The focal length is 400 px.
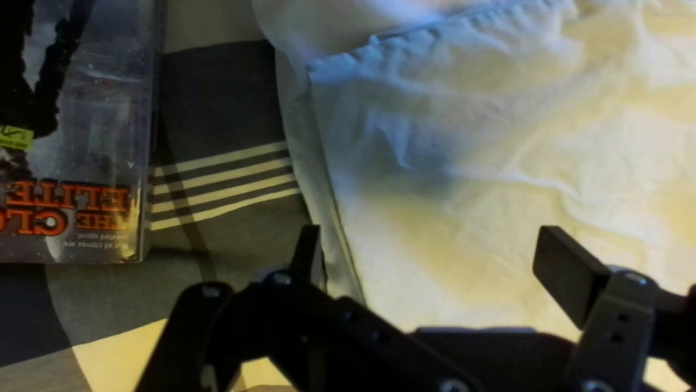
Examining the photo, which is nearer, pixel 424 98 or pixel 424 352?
pixel 424 352

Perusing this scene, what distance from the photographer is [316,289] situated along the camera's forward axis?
0.11 metres

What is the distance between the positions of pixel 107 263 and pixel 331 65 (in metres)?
0.17

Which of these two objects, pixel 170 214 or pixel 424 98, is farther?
pixel 170 214

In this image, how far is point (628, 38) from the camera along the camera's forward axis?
0.21m

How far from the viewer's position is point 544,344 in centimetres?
9.1

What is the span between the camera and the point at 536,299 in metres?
0.24

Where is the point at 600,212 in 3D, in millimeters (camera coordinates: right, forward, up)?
(148, 238, -9)

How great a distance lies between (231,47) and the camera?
0.757ft

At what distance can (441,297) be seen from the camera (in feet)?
0.73

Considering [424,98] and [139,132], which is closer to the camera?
[424,98]

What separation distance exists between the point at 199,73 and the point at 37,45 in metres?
0.07

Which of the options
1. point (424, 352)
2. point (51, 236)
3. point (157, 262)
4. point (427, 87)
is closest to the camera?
point (424, 352)

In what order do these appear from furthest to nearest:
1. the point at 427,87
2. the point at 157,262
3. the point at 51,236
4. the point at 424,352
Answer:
the point at 157,262
the point at 51,236
the point at 427,87
the point at 424,352

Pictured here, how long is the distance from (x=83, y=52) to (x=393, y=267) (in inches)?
7.44

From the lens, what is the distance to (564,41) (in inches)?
7.82

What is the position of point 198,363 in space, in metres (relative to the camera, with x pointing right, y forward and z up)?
(-0.032, 0.083, -0.034)

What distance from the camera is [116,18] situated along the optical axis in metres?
0.20

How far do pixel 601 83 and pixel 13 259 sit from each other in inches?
12.65

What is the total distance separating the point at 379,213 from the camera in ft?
0.67

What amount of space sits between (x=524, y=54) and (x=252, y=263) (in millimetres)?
200

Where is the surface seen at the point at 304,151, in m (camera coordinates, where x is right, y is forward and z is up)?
(-0.025, 0.213, 0.025)
